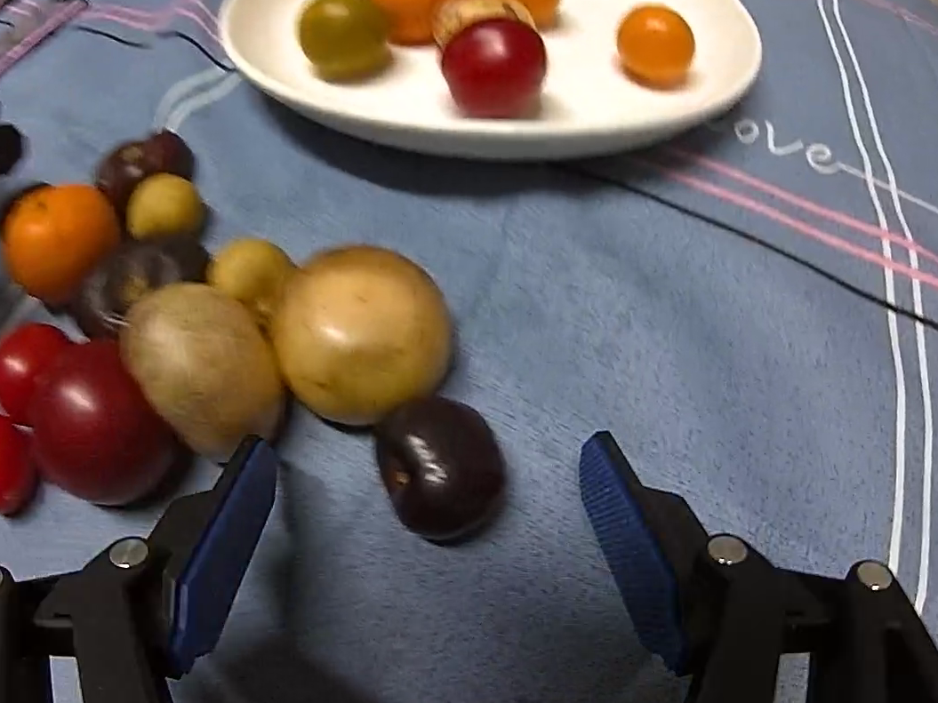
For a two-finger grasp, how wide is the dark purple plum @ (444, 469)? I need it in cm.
2.6 centimetres
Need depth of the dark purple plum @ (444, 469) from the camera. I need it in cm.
10.9 centimetres
